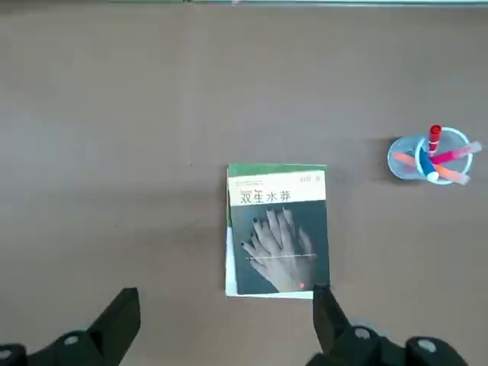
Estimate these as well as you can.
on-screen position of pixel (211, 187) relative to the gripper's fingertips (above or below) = above
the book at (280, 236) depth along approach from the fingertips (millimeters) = 353
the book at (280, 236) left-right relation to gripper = right
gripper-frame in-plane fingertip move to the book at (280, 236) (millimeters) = 68 to the right, 78 down
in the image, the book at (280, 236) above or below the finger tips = above
